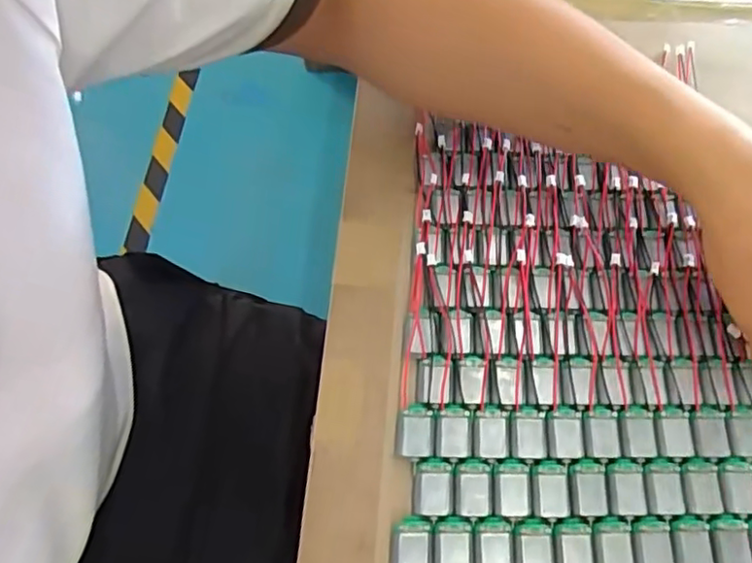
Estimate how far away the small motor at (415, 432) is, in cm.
31.8
